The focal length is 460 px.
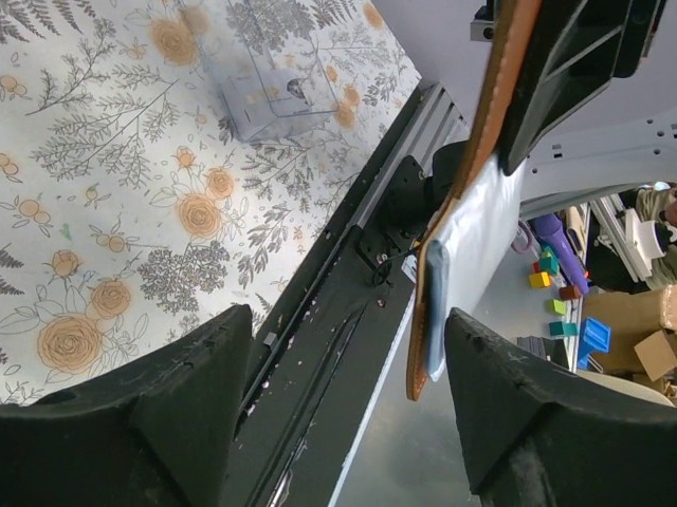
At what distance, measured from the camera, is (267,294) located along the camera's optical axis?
43.9 centimetres

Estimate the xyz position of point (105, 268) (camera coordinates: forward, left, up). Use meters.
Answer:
(0.345, 0.175, -0.012)

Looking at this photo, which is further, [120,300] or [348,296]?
[348,296]

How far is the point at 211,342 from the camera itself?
0.353 ft

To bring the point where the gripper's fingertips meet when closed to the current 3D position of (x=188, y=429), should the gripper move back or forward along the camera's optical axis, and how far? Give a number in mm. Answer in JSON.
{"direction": "back", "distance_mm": 56}

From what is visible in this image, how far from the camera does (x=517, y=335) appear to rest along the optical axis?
2.478 feet

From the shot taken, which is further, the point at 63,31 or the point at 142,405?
the point at 63,31

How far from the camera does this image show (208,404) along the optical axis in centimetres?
10.6

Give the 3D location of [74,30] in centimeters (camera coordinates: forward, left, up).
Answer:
(37.4, 21.4, 18.2)

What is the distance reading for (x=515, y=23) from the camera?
12.7cm

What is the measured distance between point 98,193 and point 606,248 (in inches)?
56.16

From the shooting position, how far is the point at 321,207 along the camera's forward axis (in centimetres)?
51.6

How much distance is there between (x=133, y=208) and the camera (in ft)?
1.218

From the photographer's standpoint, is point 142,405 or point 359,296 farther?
point 359,296

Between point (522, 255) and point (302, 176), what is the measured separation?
51.9cm

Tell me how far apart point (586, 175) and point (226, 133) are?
0.361m

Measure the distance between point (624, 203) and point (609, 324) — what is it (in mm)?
1975

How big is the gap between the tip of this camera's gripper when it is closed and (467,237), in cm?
4.8

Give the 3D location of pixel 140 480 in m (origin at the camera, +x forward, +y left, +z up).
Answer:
(0.072, 0.031, -0.036)

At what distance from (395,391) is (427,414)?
66mm

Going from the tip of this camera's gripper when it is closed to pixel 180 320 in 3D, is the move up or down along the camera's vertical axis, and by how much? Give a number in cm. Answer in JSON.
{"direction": "down", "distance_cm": 3.5}

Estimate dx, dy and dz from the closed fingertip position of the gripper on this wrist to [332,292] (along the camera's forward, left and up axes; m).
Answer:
(0.345, 0.008, -0.022)

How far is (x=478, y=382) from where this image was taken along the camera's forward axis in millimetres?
106

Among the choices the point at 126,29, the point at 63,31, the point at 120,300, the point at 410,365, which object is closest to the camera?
the point at 410,365

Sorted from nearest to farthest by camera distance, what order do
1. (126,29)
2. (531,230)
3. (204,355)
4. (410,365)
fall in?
1. (204,355)
2. (410,365)
3. (126,29)
4. (531,230)

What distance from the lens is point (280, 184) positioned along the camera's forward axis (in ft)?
1.587
